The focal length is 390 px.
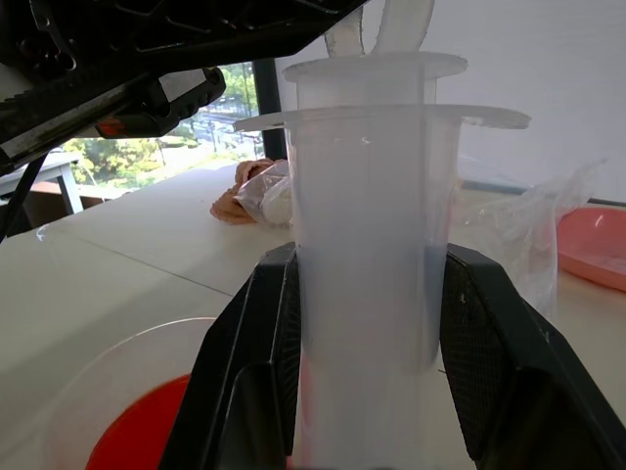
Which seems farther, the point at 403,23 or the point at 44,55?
the point at 44,55

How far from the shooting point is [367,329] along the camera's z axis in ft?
0.275

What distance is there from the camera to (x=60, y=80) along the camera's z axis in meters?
0.090

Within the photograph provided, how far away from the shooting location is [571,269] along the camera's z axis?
36.0 cm

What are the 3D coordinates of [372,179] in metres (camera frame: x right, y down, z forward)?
(0.013, -0.011, 0.075)

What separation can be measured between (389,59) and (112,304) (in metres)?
0.419

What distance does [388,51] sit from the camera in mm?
74

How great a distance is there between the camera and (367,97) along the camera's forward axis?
0.073 meters

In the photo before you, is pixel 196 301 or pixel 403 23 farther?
pixel 196 301

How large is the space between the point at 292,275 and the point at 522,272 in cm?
33.1

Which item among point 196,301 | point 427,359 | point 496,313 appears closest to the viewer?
point 496,313

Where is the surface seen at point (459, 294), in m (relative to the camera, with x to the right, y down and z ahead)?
(0.030, 0.012, 0.076)

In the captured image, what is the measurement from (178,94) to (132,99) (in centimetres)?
1.7

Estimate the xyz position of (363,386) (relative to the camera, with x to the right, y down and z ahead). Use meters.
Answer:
(0.013, 0.034, 0.087)

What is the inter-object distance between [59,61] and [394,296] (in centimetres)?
10.2

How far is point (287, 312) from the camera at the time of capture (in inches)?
2.78

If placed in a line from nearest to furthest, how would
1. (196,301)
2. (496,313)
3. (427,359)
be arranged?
(496,313)
(427,359)
(196,301)

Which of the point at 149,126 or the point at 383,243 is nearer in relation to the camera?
the point at 383,243

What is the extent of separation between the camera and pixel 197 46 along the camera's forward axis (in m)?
0.089

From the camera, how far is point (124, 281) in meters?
0.450

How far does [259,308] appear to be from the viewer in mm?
69

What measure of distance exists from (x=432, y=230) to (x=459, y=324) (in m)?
0.019
